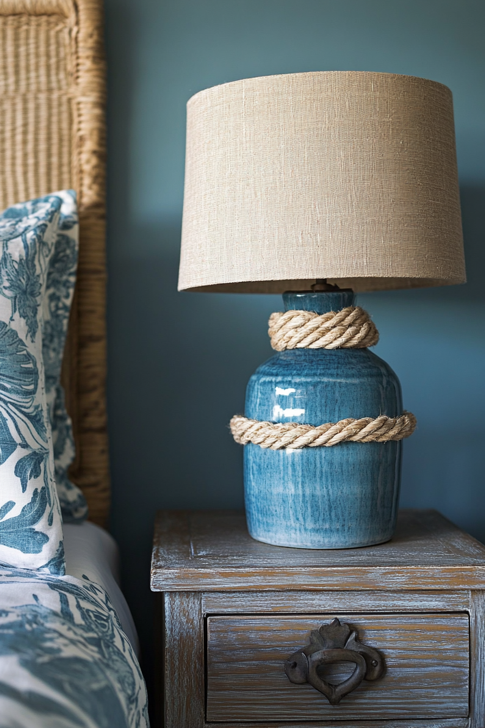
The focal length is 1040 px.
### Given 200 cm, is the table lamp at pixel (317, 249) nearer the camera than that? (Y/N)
Y

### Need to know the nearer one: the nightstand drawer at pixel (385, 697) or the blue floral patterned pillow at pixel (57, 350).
The nightstand drawer sits closer.

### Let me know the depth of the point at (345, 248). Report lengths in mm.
Approximately 1171 mm.

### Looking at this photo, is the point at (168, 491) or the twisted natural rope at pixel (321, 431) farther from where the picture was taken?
Probably the point at (168, 491).

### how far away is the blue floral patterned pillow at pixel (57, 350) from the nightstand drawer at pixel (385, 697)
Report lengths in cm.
approx 60.8 cm

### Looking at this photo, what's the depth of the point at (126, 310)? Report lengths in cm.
Around 153.6 cm.

